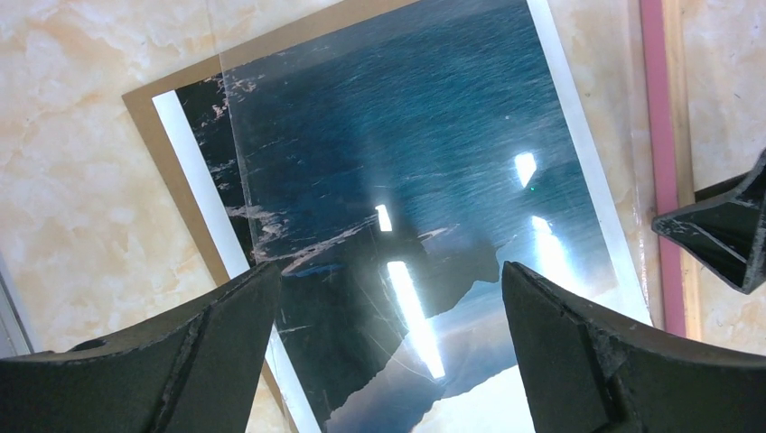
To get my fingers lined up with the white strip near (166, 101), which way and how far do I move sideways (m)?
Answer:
Left 0.160 m
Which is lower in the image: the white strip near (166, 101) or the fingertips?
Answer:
The fingertips
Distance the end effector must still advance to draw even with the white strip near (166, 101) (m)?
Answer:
0.160 m
